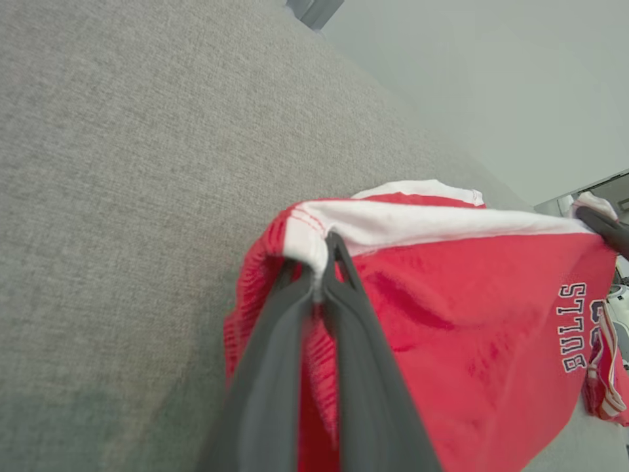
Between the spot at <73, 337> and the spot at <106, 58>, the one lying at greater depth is the spot at <106, 58>.
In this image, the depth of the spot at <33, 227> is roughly 3.9 in.
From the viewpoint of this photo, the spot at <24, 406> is 3.4 in away.
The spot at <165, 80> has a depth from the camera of 6.0 in.
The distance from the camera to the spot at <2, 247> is 3.7 in.
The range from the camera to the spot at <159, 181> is 5.2 in.
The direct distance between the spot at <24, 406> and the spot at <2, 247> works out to 1.9 in.
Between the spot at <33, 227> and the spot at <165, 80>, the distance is 3.6 in.
